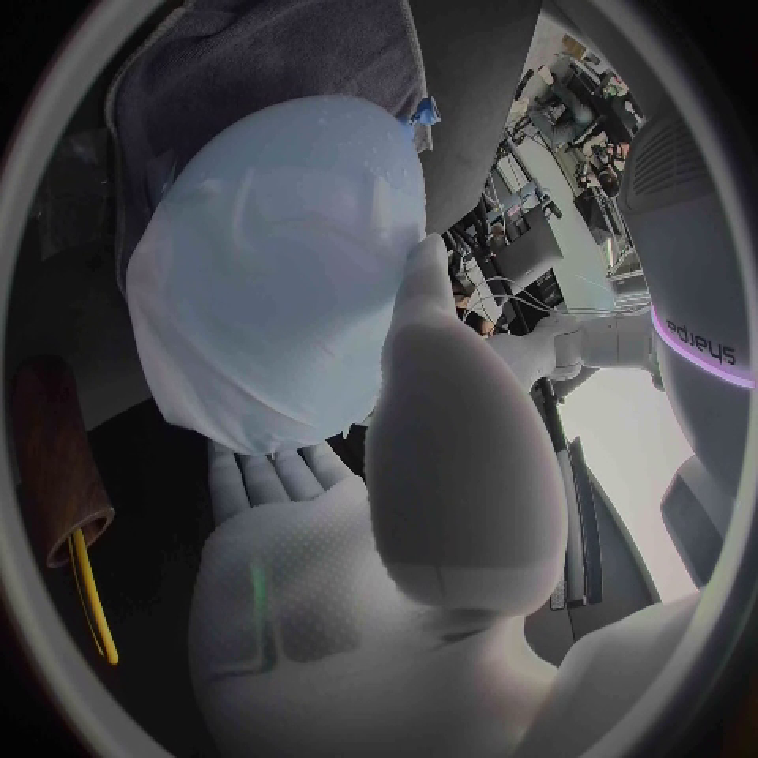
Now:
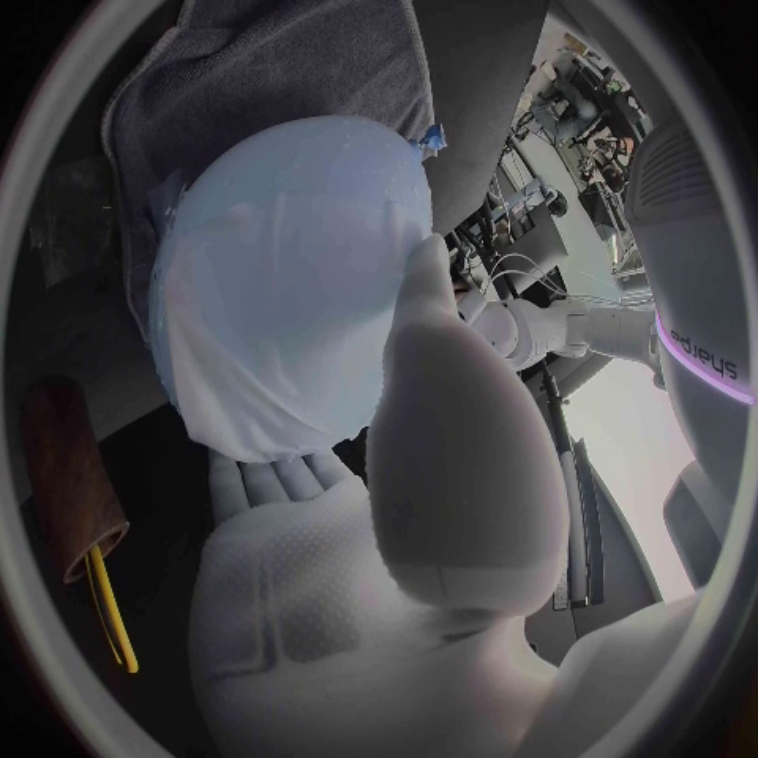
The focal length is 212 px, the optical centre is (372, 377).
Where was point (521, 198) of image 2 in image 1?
[517, 200]
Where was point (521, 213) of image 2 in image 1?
[517, 216]
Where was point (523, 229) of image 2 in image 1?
[518, 231]
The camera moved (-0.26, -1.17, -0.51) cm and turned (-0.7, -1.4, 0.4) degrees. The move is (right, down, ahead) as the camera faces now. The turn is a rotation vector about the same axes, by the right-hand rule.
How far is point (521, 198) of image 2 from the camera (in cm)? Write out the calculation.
Same point in image 1: (517, 200)
Lens distortion: too large to triangulate
Depth ~ 86.1 cm
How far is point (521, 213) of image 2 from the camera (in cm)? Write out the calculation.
Same point in image 1: (517, 216)
Lens distortion: too large to triangulate
Depth ~ 95.2 cm
